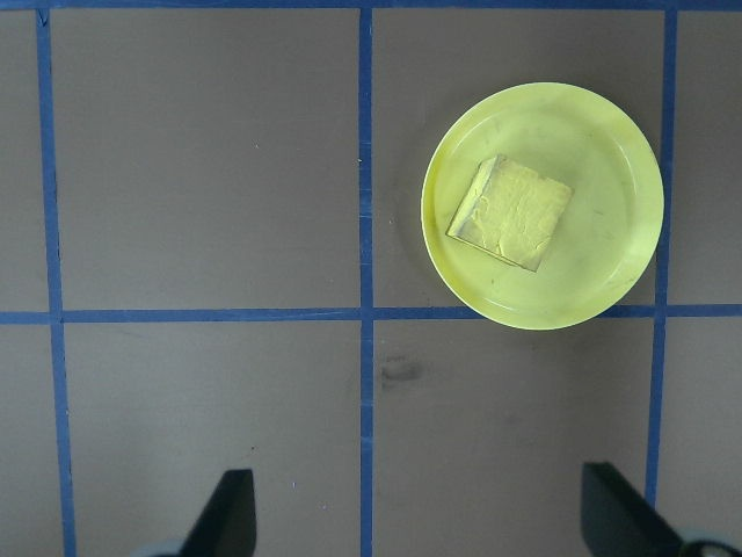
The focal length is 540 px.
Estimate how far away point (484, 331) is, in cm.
43.1
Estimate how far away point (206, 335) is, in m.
0.42
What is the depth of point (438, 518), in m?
0.45
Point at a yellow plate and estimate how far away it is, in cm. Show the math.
Pixel: (558, 128)
Opposite edges: (542, 82), (542, 328)
Apparent size = 328 - 82 = 246 px
Physical size ≈ 18.5 cm
Depth = focal length × physical size / apparent size = 540 × 18.5 / 246 = 40.6 cm
